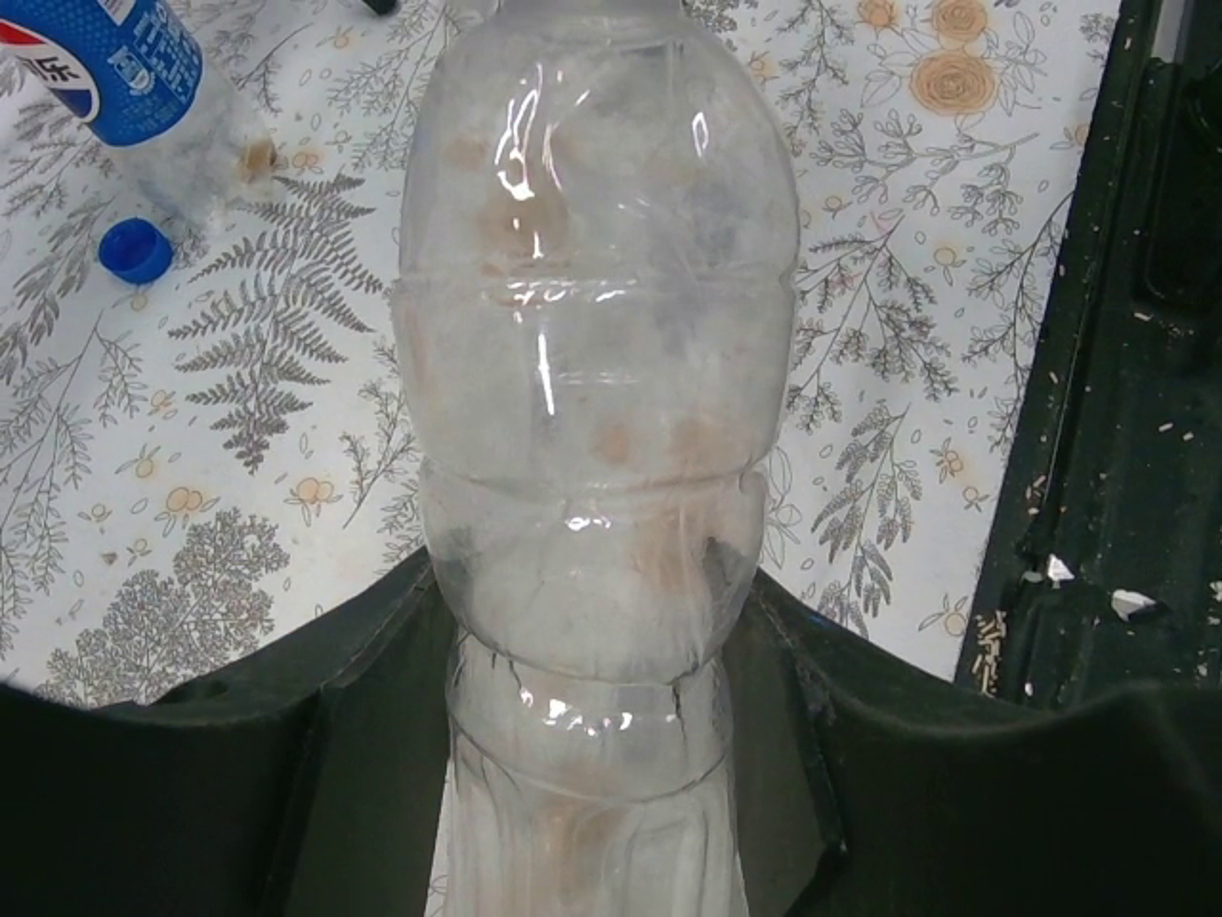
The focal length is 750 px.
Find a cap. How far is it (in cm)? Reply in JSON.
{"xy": [134, 249], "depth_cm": 36.0}
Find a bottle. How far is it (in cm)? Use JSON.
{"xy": [592, 304], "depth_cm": 9.0}
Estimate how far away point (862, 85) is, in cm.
36.1
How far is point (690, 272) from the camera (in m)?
0.093
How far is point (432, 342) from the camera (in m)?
0.098
